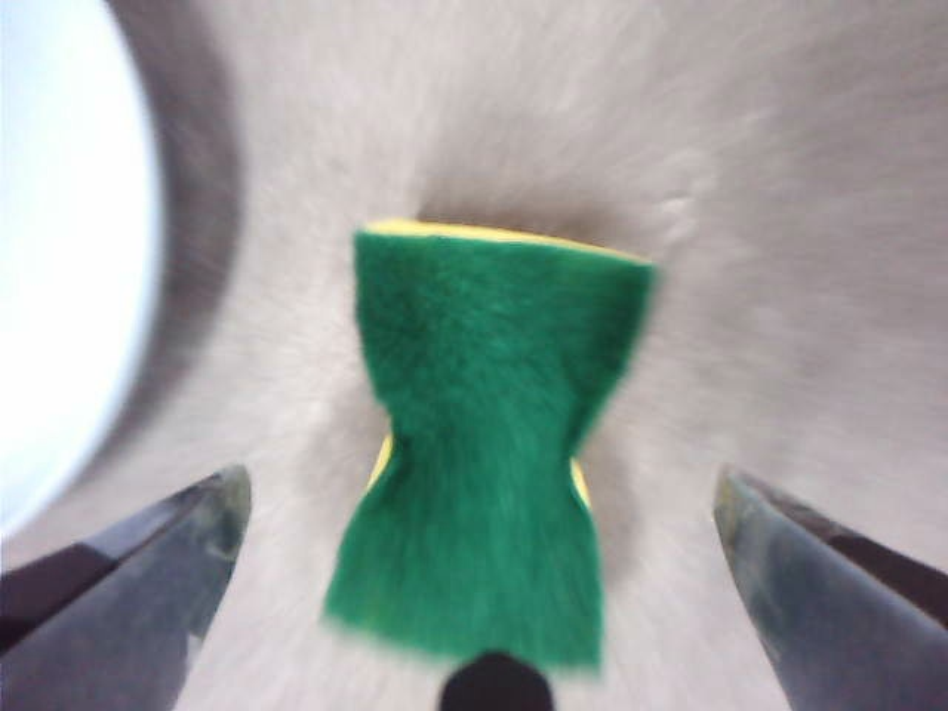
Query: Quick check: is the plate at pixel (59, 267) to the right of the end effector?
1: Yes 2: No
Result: 2
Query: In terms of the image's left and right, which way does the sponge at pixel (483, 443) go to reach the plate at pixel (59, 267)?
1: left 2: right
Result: 1
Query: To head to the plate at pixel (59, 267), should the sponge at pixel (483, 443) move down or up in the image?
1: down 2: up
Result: 2
